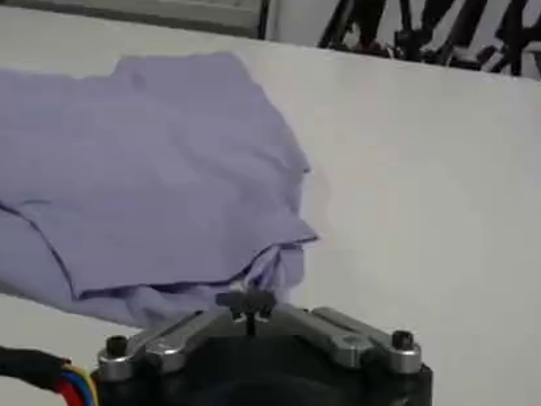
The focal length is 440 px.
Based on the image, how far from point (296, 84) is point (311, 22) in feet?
2.959

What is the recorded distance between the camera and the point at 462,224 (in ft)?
1.201

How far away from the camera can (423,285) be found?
30.6 cm

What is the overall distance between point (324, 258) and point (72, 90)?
1.085 ft

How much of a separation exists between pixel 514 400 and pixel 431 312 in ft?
0.208

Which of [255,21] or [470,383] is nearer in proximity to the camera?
[470,383]

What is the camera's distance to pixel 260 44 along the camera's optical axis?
2.098ft

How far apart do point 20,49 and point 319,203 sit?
1.448ft

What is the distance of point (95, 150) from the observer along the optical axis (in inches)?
14.71

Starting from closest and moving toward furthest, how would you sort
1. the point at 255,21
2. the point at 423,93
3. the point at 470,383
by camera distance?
the point at 470,383 → the point at 423,93 → the point at 255,21

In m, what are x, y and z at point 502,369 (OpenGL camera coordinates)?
(0.134, -0.097, -0.261)

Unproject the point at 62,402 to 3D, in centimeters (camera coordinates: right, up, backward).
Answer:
(-10.4, -9.9, -20.6)

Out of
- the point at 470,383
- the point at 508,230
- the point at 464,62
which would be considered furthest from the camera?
the point at 464,62

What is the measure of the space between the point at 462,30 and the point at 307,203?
96.5 centimetres

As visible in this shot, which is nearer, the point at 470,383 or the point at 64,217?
the point at 470,383

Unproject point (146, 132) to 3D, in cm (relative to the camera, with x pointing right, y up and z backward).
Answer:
(-11.9, 6.7, -40.7)

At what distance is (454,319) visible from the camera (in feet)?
0.936

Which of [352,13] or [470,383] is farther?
[352,13]

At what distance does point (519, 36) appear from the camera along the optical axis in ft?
3.833

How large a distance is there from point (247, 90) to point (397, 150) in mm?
177

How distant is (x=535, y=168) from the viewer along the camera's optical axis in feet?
1.493

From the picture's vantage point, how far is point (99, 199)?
32.6 cm

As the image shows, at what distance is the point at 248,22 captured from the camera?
0.991m
